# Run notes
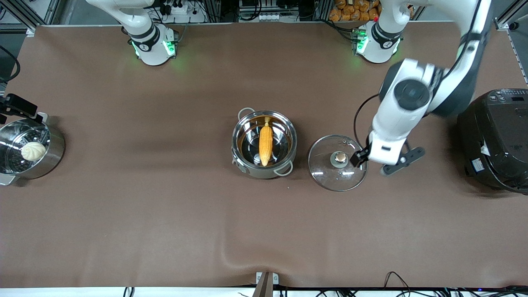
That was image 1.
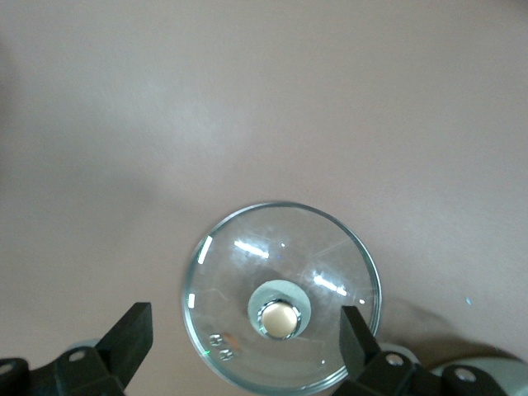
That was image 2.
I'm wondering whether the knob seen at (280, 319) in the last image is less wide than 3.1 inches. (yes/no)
Yes.
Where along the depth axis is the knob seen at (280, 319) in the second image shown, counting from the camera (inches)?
Approx. 13.1 inches.
